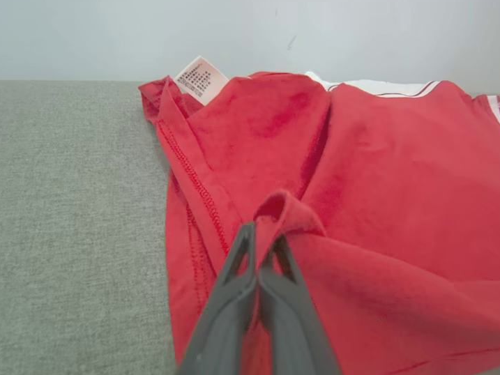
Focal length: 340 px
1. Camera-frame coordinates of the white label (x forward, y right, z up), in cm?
(23.8, -3.7, 10.3)
